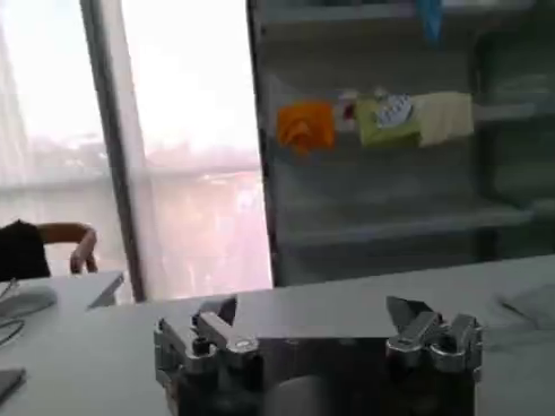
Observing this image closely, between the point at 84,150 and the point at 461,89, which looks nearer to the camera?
the point at 461,89

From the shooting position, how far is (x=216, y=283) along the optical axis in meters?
1.899

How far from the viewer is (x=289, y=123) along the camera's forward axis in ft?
3.839

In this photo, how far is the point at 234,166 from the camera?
70.28 inches

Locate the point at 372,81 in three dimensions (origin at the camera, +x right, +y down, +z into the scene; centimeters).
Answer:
(39.9, -52.8, 155.5)

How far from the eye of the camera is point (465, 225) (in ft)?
4.072

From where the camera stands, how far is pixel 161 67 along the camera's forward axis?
171.6cm

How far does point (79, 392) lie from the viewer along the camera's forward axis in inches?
17.98

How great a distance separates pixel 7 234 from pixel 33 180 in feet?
1.147

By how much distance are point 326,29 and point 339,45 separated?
19.0 centimetres

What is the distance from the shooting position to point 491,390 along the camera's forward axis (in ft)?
1.263

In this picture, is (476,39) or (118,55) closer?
(476,39)

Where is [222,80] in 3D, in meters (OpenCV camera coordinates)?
(-0.251, -0.579, 1.715)

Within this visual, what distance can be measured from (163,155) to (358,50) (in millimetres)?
997

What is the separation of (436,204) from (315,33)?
2.708 ft

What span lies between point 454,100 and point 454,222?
0.402 metres

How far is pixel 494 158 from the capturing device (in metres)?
1.501

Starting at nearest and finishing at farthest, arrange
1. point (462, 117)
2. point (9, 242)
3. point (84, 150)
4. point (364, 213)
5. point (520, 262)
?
point (520, 262)
point (462, 117)
point (364, 213)
point (9, 242)
point (84, 150)

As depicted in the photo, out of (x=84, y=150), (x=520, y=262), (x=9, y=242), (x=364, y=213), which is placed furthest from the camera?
(x=84, y=150)

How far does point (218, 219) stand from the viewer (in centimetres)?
183.7

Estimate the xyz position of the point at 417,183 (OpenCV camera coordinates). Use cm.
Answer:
(61.5, -10.6, 161.3)

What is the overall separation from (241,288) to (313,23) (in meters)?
1.250

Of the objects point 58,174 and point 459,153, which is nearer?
point 459,153
